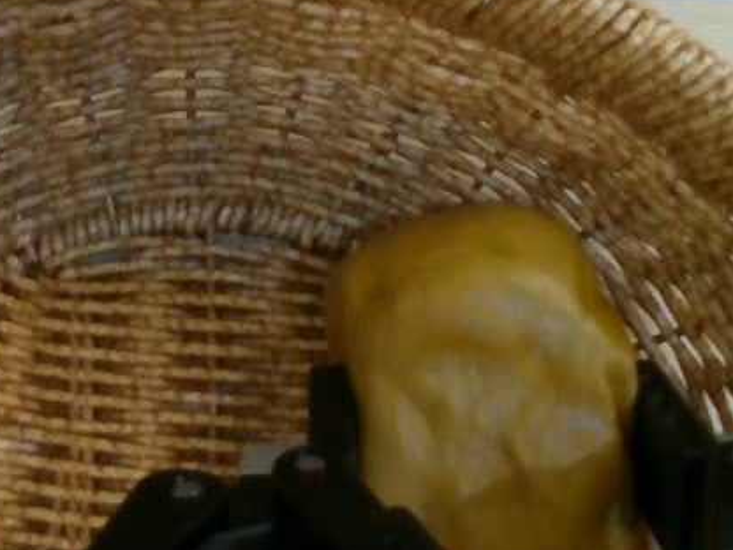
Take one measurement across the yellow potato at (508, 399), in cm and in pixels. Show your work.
Actual size ≈ 4.3 cm
Opposite edges: (360, 413), (637, 387)
Size in pixels = √((637 − 360)² + (413 − 387)²) = 278 px
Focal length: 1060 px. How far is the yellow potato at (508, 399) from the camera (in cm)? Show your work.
Distance from the camera = focal length × actual size ÷ size in pixels = 1060 × 4.3 ÷ 278 = 16.4 cm
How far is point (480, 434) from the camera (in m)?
0.16
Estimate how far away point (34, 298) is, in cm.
23.2
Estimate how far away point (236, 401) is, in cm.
22.9
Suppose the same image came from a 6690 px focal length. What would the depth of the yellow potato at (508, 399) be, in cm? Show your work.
Distance from the camera = focal length × actual size ÷ size in pixels = 6690 × 4.3 ÷ 278 = 103.5 cm
